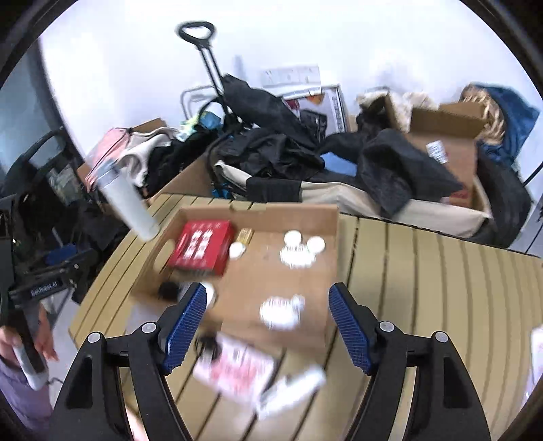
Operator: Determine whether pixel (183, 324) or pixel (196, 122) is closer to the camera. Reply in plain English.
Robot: Pixel (183, 324) is closest.
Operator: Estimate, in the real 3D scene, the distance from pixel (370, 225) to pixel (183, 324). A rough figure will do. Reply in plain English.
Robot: Close to 0.36 m.
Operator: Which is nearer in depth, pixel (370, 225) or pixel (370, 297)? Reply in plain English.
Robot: Pixel (370, 297).
